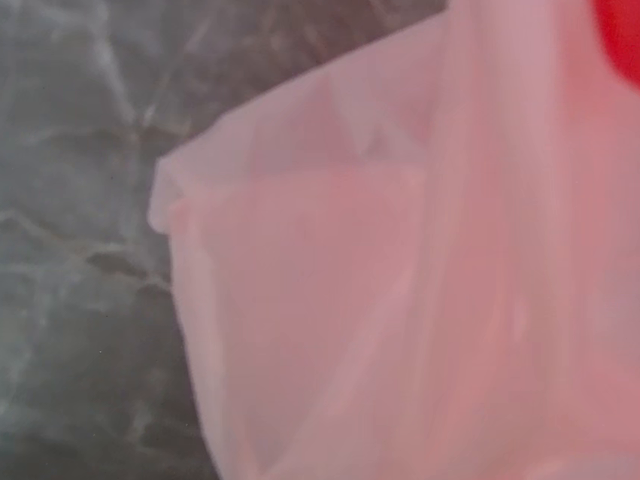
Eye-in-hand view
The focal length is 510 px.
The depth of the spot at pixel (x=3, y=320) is 7.4cm.
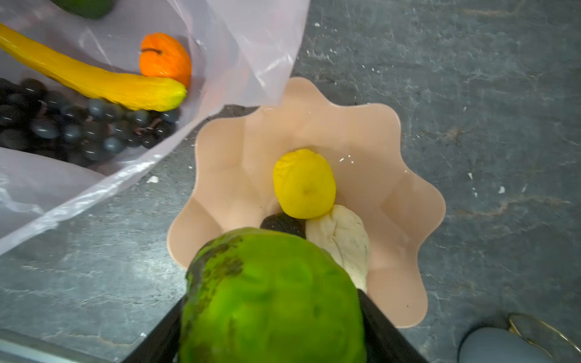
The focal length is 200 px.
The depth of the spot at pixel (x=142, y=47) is 22.1cm.
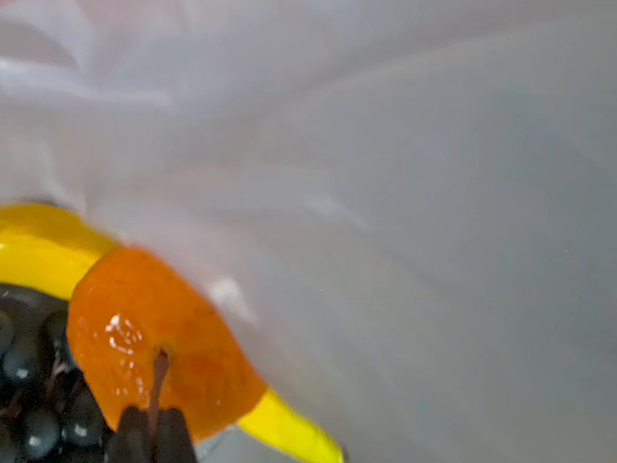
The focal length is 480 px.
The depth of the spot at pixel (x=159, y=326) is 10.9cm.
